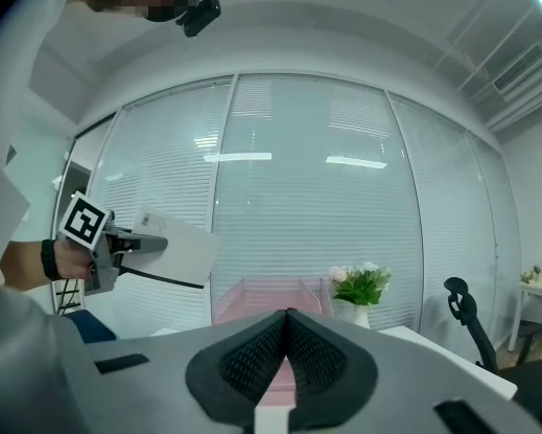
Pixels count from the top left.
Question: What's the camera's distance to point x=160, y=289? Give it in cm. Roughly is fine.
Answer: 66 centimetres

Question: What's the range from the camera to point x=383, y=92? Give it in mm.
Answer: 873 millimetres

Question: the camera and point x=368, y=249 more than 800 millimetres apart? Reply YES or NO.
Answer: NO

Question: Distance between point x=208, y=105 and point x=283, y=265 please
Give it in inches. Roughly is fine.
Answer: 42 inches

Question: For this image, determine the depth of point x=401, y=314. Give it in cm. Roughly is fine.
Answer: 55 centimetres

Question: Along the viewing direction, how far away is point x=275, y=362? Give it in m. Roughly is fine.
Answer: 0.09 metres

